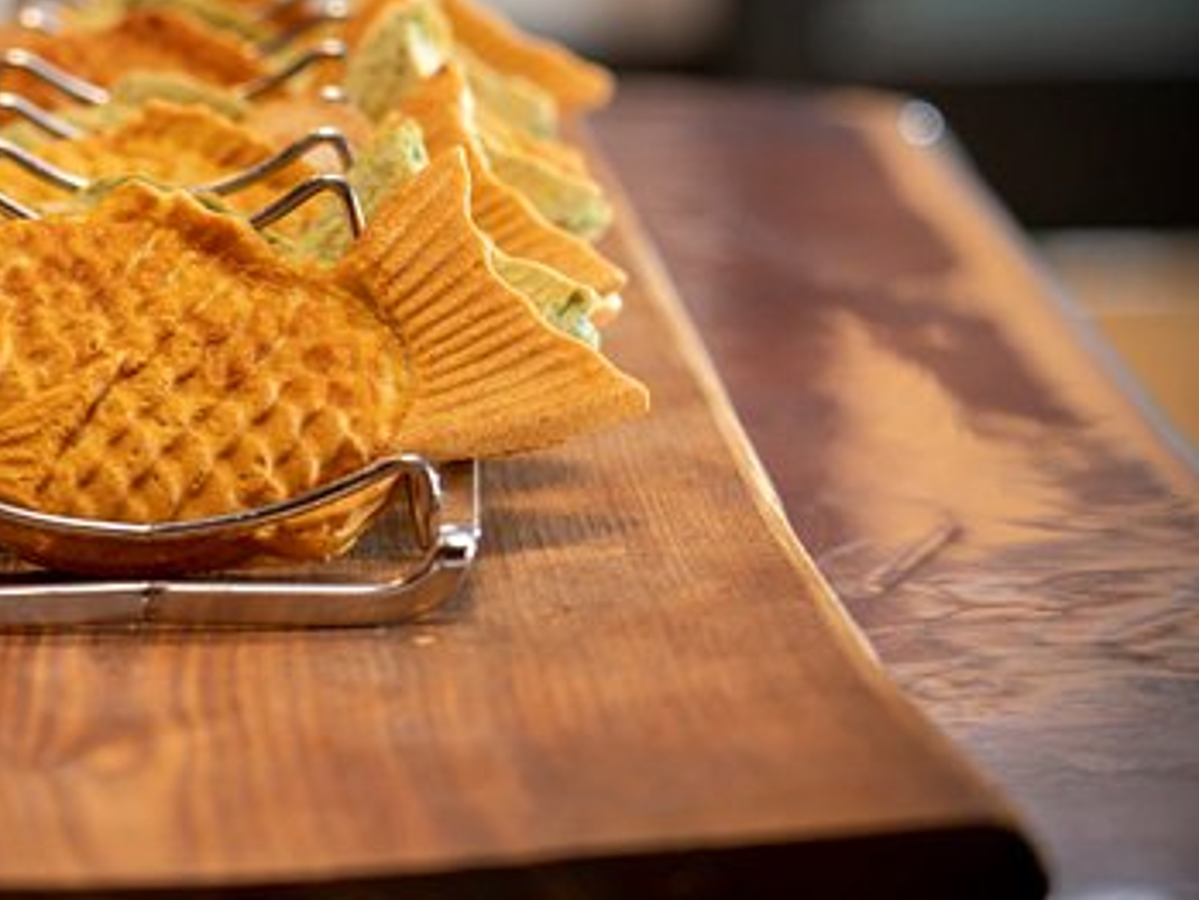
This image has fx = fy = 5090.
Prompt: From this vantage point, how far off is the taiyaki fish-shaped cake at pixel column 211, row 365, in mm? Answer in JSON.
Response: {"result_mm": 926}

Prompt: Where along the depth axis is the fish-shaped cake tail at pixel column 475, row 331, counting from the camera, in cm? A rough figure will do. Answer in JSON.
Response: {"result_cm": 93}

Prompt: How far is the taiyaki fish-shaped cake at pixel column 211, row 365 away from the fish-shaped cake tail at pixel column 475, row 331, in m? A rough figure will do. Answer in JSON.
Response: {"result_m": 0.05}

